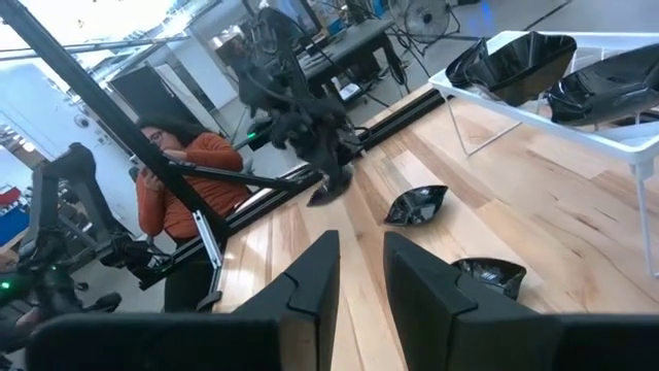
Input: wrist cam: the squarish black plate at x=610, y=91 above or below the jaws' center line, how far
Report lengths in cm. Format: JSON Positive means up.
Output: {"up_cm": 4}
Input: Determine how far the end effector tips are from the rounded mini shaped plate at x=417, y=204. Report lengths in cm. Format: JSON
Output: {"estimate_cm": 41}
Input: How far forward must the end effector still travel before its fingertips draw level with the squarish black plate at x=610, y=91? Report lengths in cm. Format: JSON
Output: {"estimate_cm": 17}
